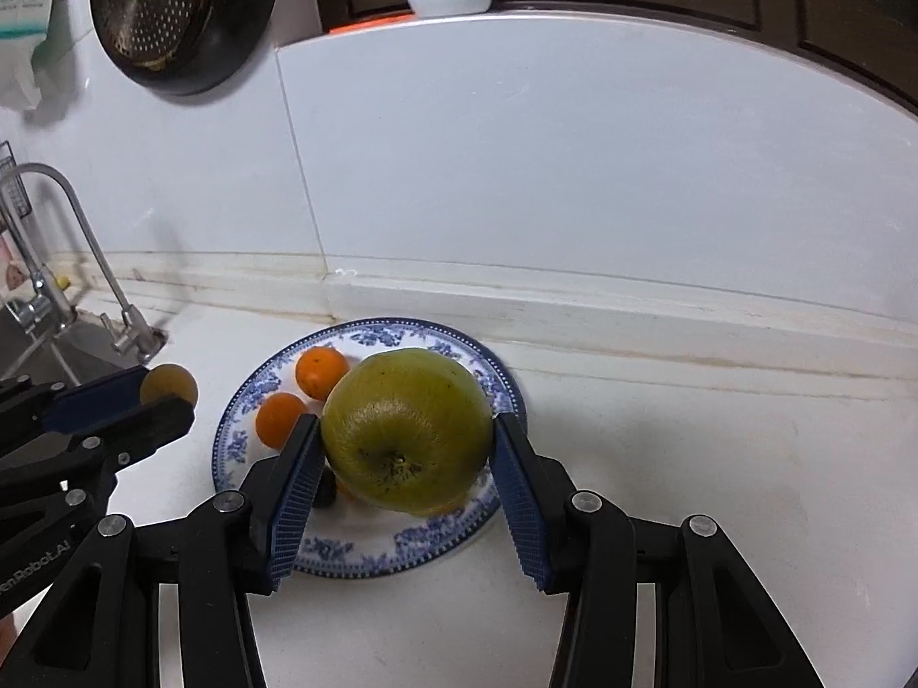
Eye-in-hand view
What would you say the width of the big green fruit is? The big green fruit: about 4.5 cm.
Which lies at the greater depth: the blue-and-white plate or the big green fruit? The blue-and-white plate lies farther out.
